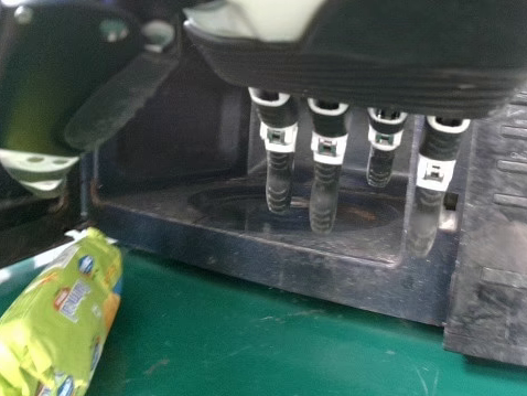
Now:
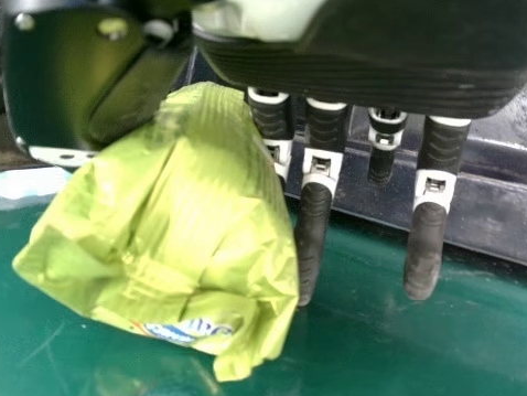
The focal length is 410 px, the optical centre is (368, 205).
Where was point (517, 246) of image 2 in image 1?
[332, 293]
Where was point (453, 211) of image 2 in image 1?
[286, 270]
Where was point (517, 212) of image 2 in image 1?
[327, 269]
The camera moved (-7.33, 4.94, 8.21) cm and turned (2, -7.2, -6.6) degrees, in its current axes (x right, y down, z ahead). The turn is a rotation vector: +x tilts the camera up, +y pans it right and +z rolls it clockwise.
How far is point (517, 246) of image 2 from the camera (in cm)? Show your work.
Same point in image 1: (332, 293)
Lens distortion: too large to triangulate
Depth by eye ≈ 20.1 cm
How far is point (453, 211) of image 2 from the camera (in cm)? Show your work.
Same point in image 1: (286, 270)
Lens distortion: small
Without the rotation = (286, 270) rotated by (-2, 7.2, 6.6) degrees = (331, 277)
Disparity in x = 331 - 453 = -122 px
Pixels from centre = 331 - 368 = -37 px
Depth = (focal length * move right - pixels from centre * move ahead) / disparity = (410 * (-7.33) - (-37) * 8.21) / (-122) = (-3005.3 - (-303.77)) / (-122) = -2701.53 / (-122) = 22.1 cm
